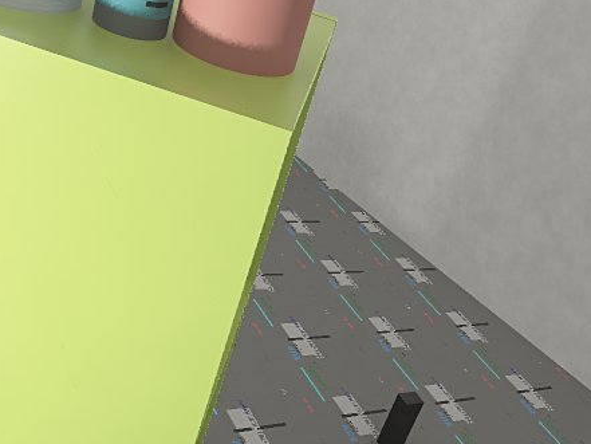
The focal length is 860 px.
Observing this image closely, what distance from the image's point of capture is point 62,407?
0.625 metres

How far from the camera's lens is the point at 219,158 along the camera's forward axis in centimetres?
52.2

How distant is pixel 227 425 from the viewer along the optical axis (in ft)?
8.082

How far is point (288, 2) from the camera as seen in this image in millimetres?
559

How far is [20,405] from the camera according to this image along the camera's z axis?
0.630 metres

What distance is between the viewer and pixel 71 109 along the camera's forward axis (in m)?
0.521

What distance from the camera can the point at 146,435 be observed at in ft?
2.053
